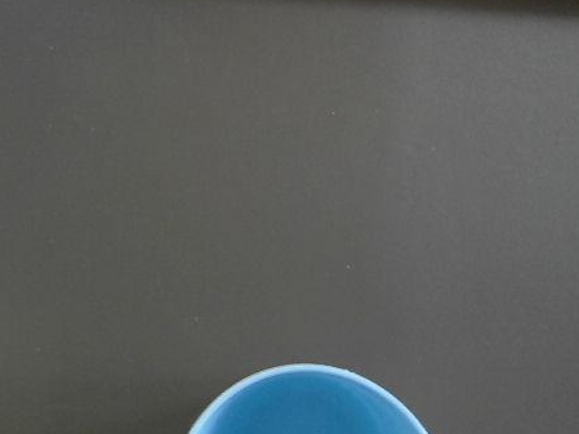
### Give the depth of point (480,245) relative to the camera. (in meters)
Approx. 0.262 m

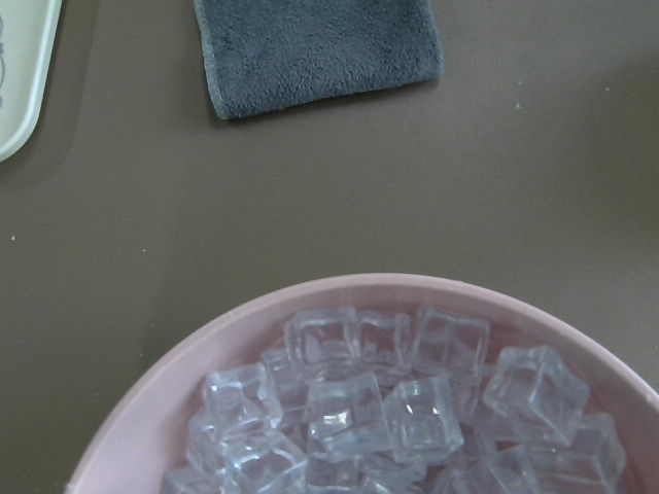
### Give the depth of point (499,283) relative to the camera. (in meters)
Approx. 0.238 m

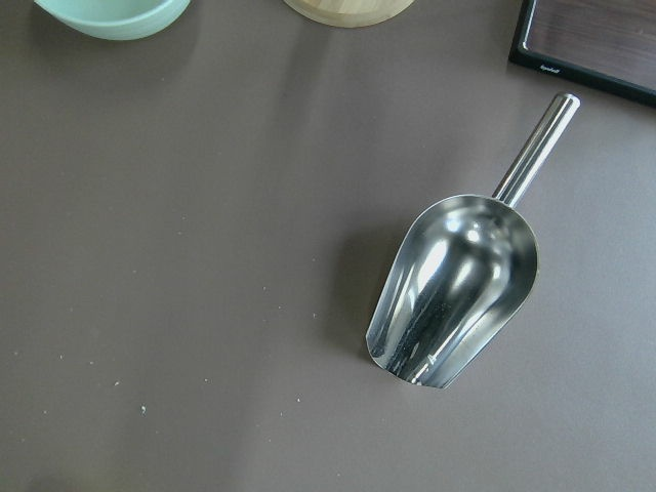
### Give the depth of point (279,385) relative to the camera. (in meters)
Approx. 0.355 m

